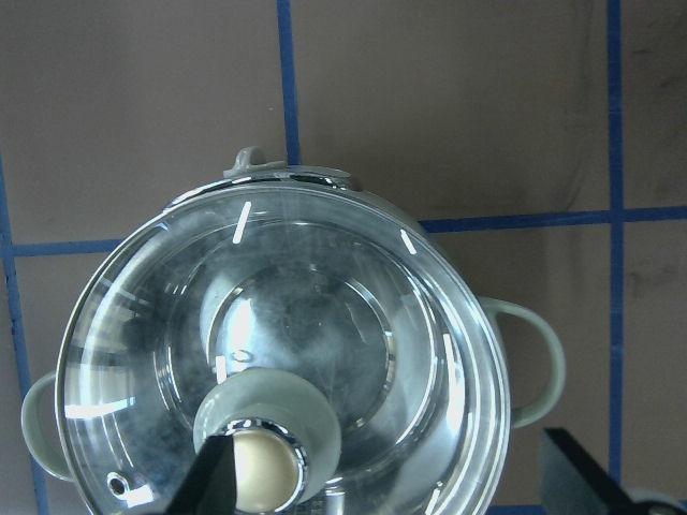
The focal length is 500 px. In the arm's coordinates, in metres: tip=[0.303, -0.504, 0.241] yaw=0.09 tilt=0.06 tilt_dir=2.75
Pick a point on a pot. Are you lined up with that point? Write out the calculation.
Pot: at (282, 313)
Spot straight below the gripper: (379, 324)
Error right in the image ≈ -0.068 m
Error up in the image ≈ 0.008 m
Image right, in the arm's axes = (cos(yaw), sin(yaw)) = (cos(0.09), sin(0.09)) = (0.996, 0.090)
Image up, in the arm's axes = (-sin(yaw), cos(yaw)) = (-0.090, 0.996)
Move = error right × image right + error up × image up = -0.068 × (0.996, 0.090) + 0.008 × (-0.090, 0.996) = (-0.068, 0.002) m
Goal = tip + move = (0.303, -0.504) + (-0.068, 0.002) = (0.235, -0.502) m
Distance to move = √((-0.068)² + 0.002²) = 0.068 m
Lined up (within 0.02 m)? 0.068 ≥ 0.02, so no
